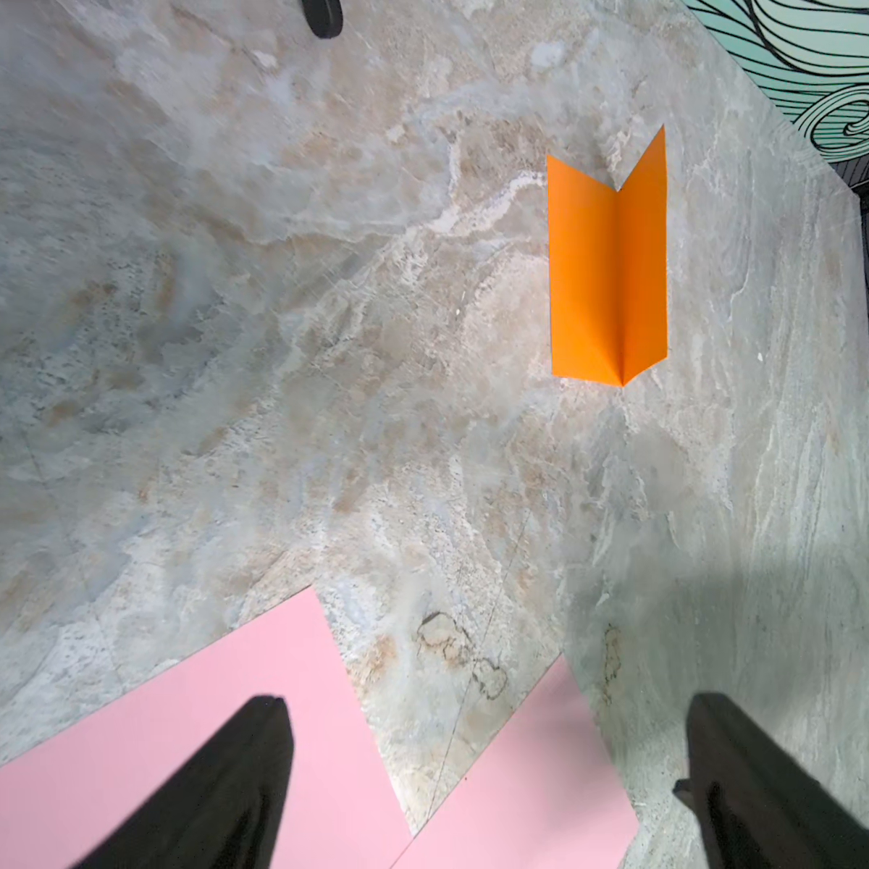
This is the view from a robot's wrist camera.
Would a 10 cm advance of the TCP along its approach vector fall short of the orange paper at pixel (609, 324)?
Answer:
Yep
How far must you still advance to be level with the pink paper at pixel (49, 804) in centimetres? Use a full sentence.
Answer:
Moving straight along its axis, the tool tip reaches the level of the pink paper at pixel (49, 804) after 1.9 cm.
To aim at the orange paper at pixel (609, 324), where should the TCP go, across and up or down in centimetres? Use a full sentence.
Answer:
The end effector points straight at the orange paper at pixel (609, 324) after shifting 7.5 cm to the right and 1.4 cm up.
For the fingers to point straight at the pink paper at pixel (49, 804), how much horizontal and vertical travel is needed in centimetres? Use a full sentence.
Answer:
Along its own axes, the gripper should go toward the pink paper at pixel (49, 804) by 12.7 cm to the left and 6.3 cm down.
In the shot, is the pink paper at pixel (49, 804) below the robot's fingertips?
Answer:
Yep.
